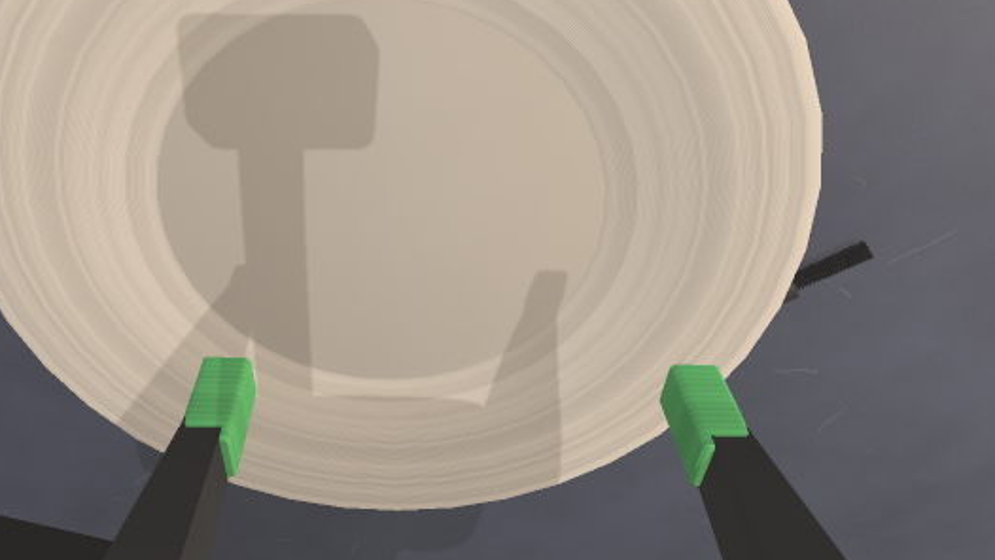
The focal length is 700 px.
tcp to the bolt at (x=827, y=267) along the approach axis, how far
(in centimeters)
The forward distance from the fingertips along the gripper's pointing direction to the bolt at (x=827, y=267) is 7.2 centimetres.
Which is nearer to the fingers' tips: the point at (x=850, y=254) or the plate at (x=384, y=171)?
Out of the point at (x=850, y=254) and the plate at (x=384, y=171), the TCP is closer to the plate at (x=384, y=171).
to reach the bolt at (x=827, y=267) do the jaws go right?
yes
